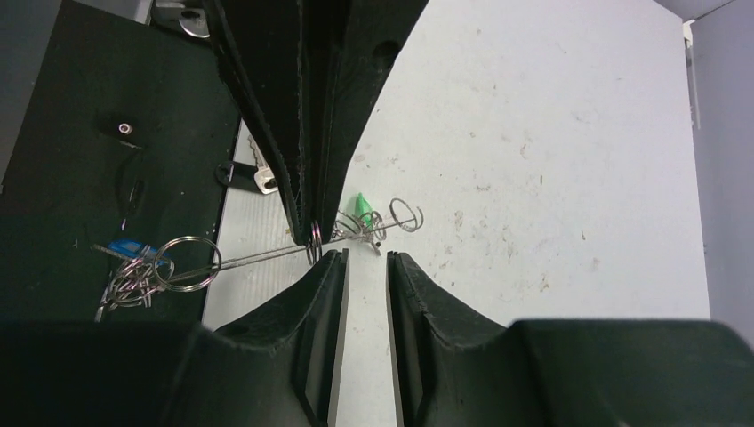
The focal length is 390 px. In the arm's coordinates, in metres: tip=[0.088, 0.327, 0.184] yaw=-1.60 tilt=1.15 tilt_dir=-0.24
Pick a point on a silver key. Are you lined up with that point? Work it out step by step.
Silver key: at (265, 182)
Going straight down, the gripper lands at: (274, 281)
Offset right in the picture ≈ -0.012 m
Offset up in the picture ≈ 0.079 m
Picture right, in the arm's axes = (cos(yaw), sin(yaw)) = (cos(-1.60), sin(-1.60)) = (-0.029, -1.000)
Picture up, in the arm's axes = (-sin(yaw), cos(yaw)) = (1.000, -0.029)
Move = offset right · picture right + offset up · picture up = -0.012 · (-0.029, -1.000) + 0.079 · (1.000, -0.029) = (0.079, 0.010) m
New position = tip + move = (0.088, 0.327) + (0.079, 0.010) = (0.167, 0.337) m
Distance to move = √(0.079² + 0.010²) = 0.080 m
Lined up (within 0.02 m)? 0.080 ≥ 0.02, so no
